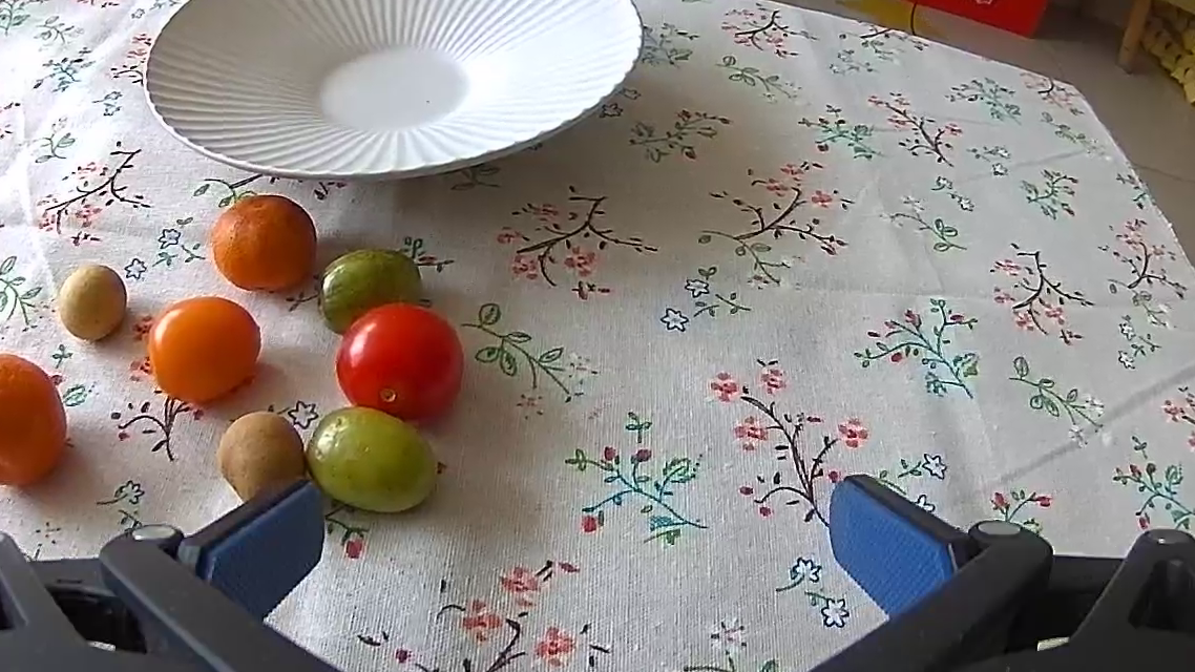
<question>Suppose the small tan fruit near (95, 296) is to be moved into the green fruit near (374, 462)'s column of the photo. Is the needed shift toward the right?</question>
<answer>Yes.</answer>
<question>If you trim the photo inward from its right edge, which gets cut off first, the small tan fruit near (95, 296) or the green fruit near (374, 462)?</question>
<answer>The green fruit.</answer>
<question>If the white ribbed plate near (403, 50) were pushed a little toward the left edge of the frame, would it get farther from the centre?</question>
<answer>Yes.</answer>
